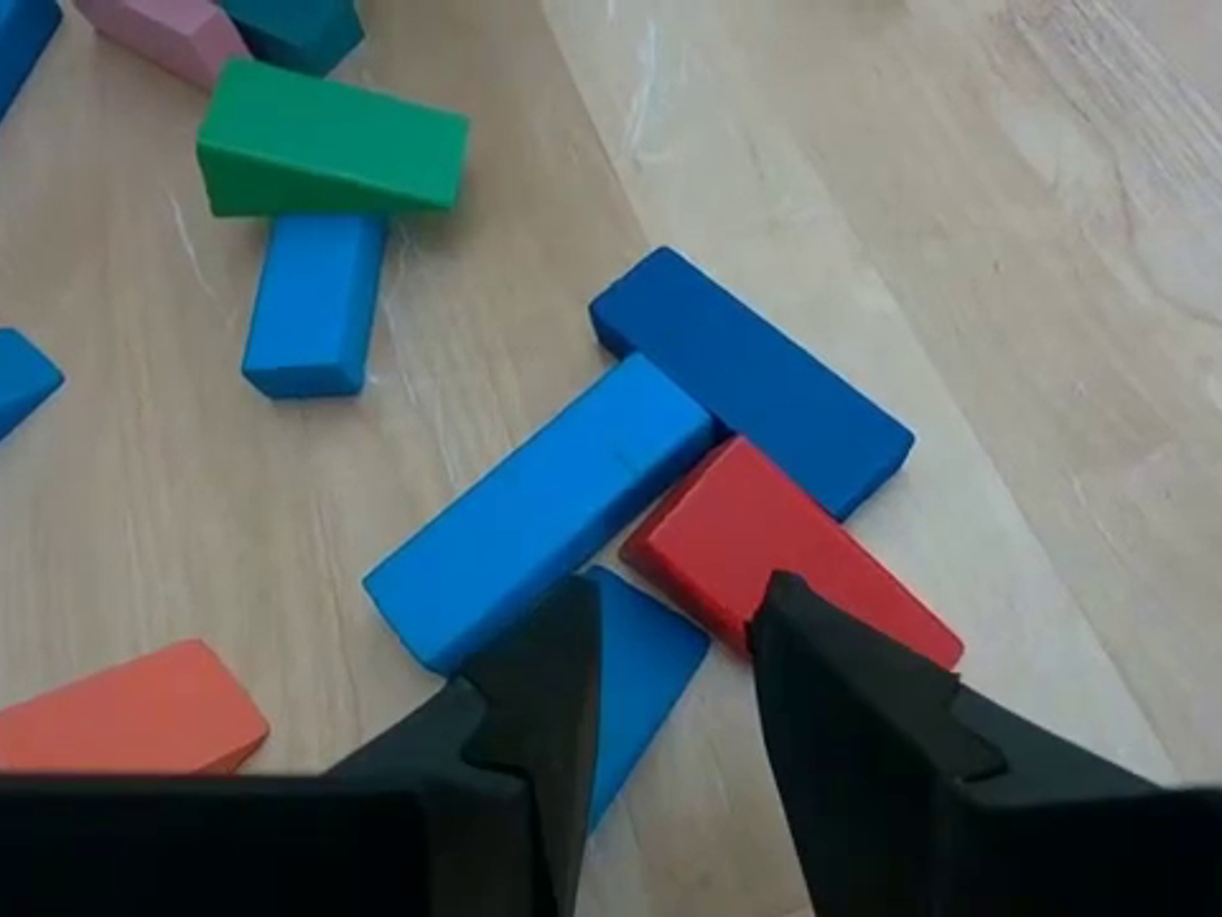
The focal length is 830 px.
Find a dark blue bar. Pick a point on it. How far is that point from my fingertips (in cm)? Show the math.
Where the fingertips would meet: pixel (688, 605), depth: about 10.9 cm
Dark blue bar: pixel (770, 380), depth: about 17.0 cm
Ahead = object depth - fingertip depth = 17.0 - 10.9 = 6.1 cm
Right of the fingertips: about 2.3 cm
Down from the fingertips: about -3.6 cm
Distance = sqrt(ahead^2 + right^2 + down^2) = sqrt(6.1^2 + 2.3^2 + (-3.6)^2) = 7.4 cm
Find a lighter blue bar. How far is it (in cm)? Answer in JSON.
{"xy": [540, 523], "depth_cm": 16.4}
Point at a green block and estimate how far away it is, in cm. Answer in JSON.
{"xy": [332, 141], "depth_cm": 19.7}
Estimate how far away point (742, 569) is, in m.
0.149
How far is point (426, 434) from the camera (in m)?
0.192
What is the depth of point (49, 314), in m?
0.224
